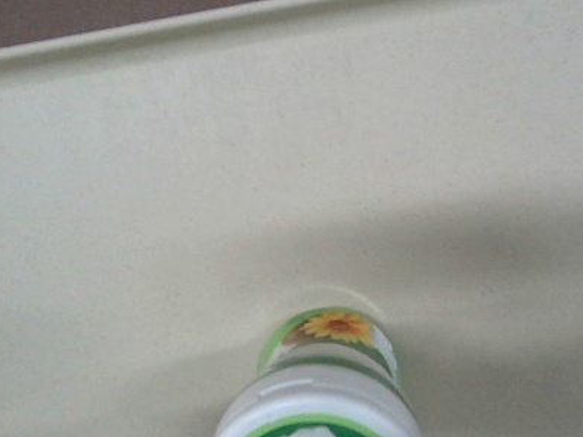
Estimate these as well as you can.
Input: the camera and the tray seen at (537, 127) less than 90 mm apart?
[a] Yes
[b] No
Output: [b]
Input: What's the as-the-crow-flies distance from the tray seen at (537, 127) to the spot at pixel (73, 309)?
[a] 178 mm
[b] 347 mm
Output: [a]
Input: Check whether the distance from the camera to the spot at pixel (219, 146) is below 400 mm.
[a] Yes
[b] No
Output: [a]
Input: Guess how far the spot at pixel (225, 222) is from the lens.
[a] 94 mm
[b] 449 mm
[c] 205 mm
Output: [c]
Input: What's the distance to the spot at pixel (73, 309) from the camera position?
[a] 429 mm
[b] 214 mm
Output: [b]
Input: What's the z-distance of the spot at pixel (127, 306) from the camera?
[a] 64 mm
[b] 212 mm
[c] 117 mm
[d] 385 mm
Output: [b]
